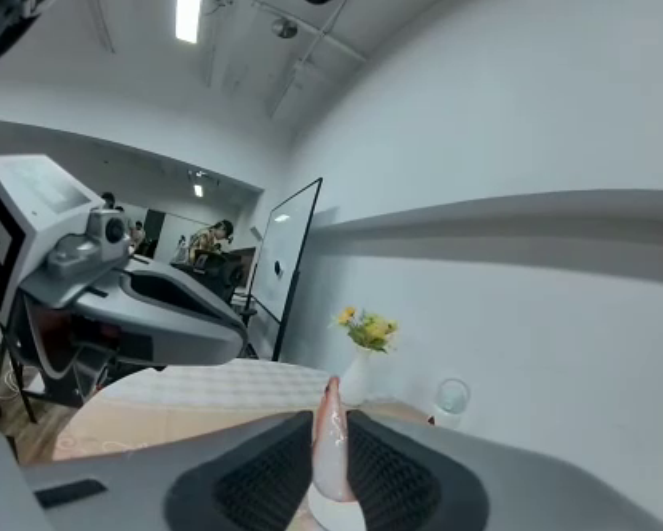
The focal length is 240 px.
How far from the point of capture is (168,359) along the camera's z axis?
0.12 metres

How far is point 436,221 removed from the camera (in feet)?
3.14

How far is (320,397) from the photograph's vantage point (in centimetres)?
73.3

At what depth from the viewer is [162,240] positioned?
15.403 feet

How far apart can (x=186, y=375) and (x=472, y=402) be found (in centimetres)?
90.4

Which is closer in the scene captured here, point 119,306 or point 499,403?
point 119,306

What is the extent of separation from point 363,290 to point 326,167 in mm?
1060

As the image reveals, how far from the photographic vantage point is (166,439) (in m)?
0.34

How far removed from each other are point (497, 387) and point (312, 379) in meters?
0.65

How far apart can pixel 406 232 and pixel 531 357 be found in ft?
2.45

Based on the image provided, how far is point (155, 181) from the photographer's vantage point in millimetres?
4620

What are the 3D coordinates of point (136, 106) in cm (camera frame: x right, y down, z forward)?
(-234.2, -203.4, 223.7)

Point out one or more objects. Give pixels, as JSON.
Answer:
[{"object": "shrimp", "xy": [329, 427]}]

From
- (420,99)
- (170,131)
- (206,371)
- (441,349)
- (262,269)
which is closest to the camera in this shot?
(206,371)

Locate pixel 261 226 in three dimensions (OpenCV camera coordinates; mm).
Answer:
(-881, -504, 2981)

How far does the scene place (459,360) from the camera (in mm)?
722

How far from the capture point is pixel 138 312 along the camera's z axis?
118 mm

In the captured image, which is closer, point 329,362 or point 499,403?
point 499,403
